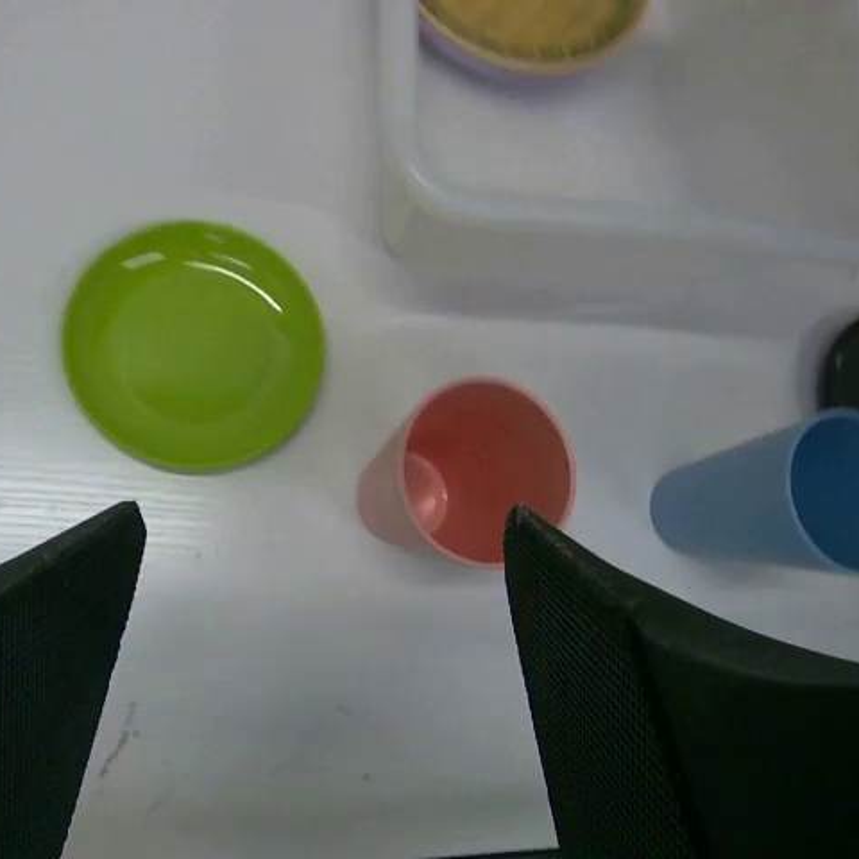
[INFO] width of the plate located at x=194, y=348 in scene (cm): 15.0
[INFO] the coral-red cup located at x=480, y=448 depth from viewpoint (cm): 37.7
[INFO] Euclidean distance the coral-red cup located at x=480, y=448 to the blue cup located at x=818, y=493 (cm): 20.9
